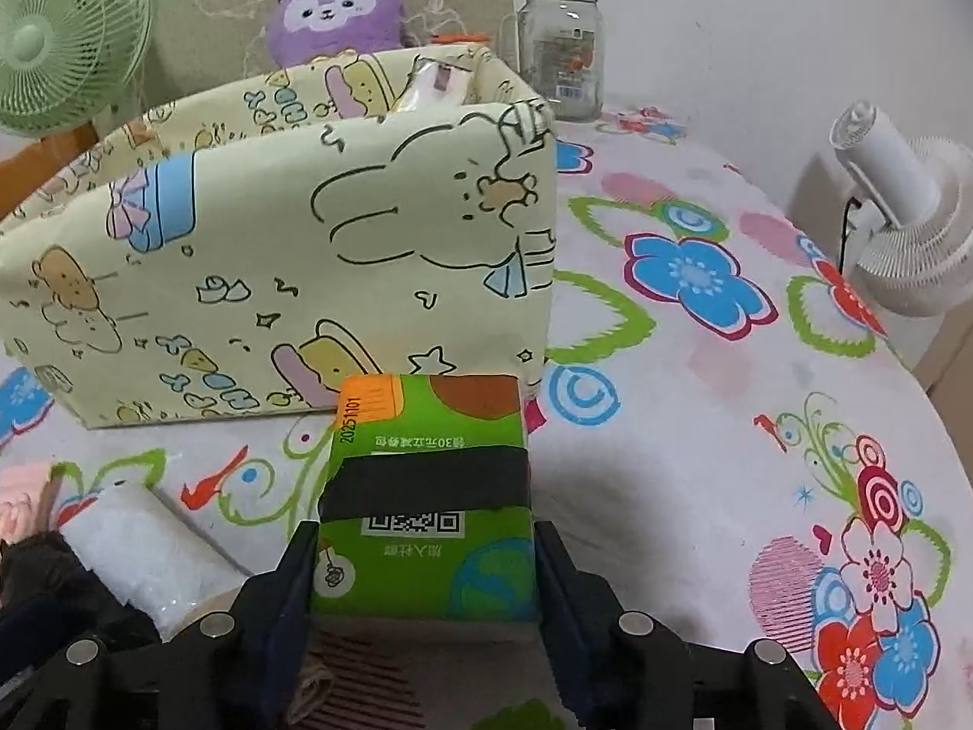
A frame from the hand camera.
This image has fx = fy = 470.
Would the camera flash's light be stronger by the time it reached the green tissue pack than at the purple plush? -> yes
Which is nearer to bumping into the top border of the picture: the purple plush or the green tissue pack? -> the purple plush
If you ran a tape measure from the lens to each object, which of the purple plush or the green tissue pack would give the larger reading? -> the purple plush
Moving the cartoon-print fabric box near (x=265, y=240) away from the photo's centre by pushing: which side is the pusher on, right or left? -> right
